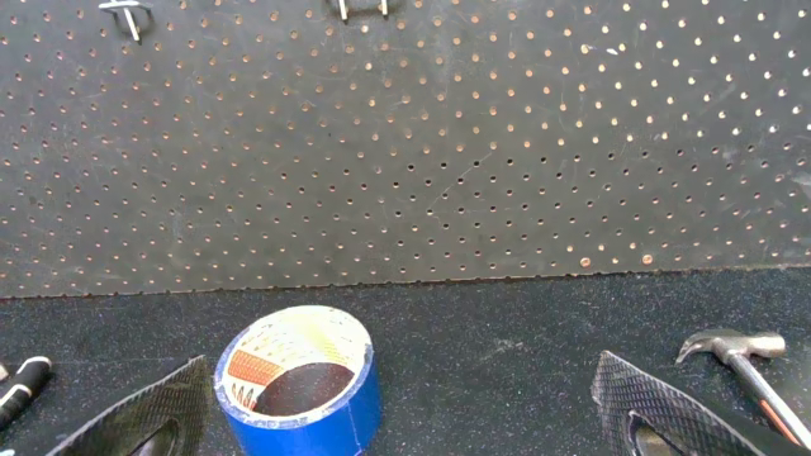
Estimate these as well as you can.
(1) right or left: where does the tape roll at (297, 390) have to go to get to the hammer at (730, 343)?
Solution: right
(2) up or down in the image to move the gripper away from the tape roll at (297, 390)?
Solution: up
